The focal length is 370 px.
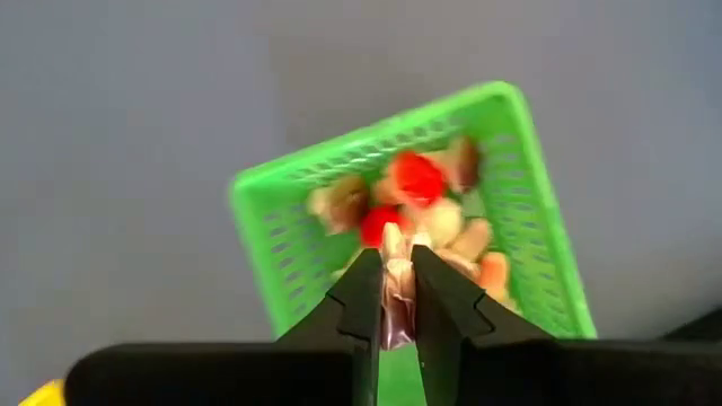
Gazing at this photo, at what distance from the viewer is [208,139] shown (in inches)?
8.28

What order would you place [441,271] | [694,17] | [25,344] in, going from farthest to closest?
[25,344]
[694,17]
[441,271]

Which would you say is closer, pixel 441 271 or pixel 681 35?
pixel 441 271

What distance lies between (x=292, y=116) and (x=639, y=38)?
170 millimetres

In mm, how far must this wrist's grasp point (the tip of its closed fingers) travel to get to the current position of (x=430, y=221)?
61

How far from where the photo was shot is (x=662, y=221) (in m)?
0.17

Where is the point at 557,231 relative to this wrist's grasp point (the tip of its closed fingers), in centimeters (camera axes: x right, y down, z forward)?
(5.9, -0.8, 1.9)

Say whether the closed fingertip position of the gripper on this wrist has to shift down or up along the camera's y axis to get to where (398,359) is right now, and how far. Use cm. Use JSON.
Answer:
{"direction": "down", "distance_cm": 6.6}

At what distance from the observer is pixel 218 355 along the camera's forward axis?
35 millimetres

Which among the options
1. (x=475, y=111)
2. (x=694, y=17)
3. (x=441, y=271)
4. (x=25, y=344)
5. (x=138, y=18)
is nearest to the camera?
(x=441, y=271)

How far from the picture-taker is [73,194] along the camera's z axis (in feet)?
0.76

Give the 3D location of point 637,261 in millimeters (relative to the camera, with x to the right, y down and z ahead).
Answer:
(135, 29, 176)

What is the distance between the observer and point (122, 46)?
0.699 ft

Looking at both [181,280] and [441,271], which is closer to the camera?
[441,271]

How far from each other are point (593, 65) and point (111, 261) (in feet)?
0.97

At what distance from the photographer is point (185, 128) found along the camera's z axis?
0.696 feet

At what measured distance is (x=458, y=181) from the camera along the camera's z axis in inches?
6.57

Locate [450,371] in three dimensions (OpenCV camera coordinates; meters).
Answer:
(0.018, 0.033, 0.071)

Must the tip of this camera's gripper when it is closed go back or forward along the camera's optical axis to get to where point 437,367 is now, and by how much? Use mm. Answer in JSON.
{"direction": "back", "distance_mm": 28}

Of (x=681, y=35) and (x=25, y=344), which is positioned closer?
(x=681, y=35)

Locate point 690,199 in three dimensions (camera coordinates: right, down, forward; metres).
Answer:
(0.154, -0.001, 0.169)

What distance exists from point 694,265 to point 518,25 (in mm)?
142

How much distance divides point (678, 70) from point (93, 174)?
12.63 inches

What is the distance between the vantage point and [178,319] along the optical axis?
228mm

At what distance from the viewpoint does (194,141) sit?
212 millimetres

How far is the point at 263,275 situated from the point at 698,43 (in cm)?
21.4
